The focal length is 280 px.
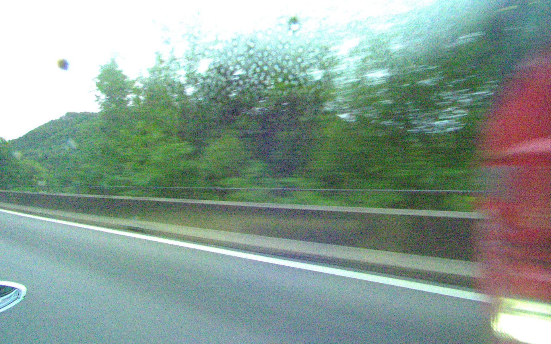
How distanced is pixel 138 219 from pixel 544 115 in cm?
1025

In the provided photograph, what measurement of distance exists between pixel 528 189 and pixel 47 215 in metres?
15.9

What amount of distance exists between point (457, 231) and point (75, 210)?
14080 millimetres

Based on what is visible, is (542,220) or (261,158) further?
(261,158)

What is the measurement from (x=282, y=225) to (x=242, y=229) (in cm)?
120

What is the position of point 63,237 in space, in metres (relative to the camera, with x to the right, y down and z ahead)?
(-5.67, 1.56, 7.52)

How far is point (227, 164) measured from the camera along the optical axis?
20596 mm

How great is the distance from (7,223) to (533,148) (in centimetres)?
1428

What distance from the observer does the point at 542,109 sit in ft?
8.10

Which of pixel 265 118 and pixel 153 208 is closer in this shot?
pixel 153 208

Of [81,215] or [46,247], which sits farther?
[81,215]

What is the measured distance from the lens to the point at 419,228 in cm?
498

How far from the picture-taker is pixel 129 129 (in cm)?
3431

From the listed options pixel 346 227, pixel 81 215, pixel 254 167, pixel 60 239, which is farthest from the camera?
pixel 254 167

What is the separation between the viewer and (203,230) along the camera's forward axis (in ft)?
25.6

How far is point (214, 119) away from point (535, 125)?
24297 mm

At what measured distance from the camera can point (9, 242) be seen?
684 centimetres

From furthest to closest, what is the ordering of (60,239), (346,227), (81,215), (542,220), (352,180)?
(352,180) → (81,215) → (60,239) → (346,227) → (542,220)

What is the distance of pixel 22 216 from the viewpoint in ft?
40.2

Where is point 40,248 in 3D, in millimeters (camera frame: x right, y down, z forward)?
(-5251, 1529, 6274)

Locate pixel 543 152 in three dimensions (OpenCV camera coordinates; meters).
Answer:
(2.32, -0.20, 2.43)

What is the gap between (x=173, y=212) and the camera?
864 centimetres

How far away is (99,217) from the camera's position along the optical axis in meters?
10.5
